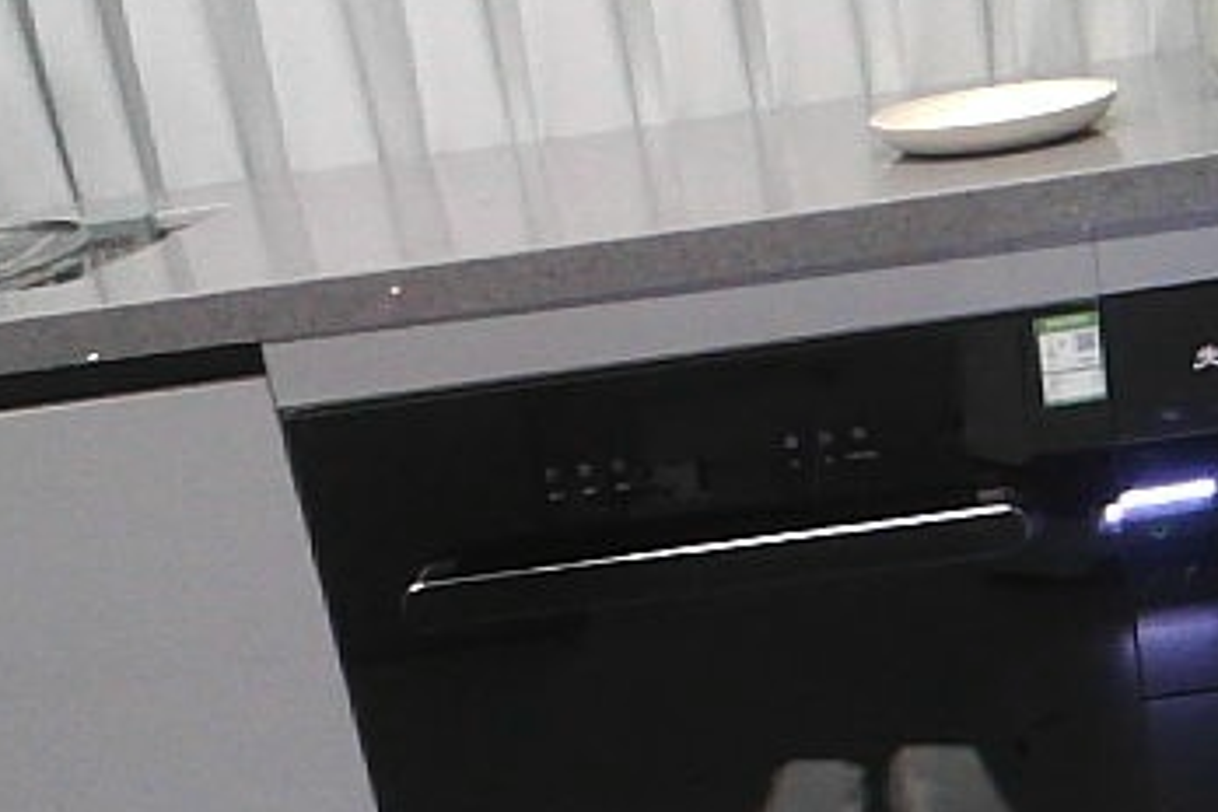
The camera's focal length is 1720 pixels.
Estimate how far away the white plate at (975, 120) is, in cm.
128.1
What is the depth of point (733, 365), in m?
1.22
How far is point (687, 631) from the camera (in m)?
1.27
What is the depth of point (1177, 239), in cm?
118.2
